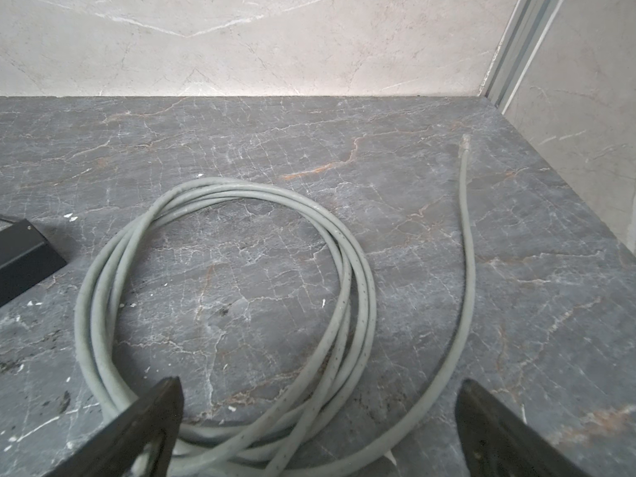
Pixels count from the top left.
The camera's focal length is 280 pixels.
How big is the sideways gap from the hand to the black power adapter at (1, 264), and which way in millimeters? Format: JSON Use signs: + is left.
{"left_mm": 205}

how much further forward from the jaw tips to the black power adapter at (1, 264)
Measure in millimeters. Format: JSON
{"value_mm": 95}

